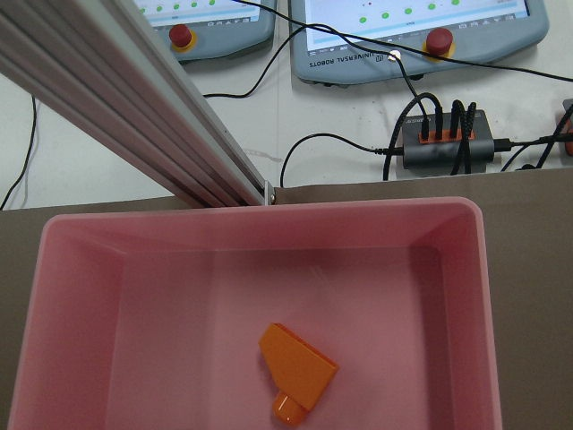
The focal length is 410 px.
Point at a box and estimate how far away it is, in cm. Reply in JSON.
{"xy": [154, 306], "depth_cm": 39.4}
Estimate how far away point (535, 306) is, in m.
0.328
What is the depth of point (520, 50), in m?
0.488
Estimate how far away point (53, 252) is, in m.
0.331
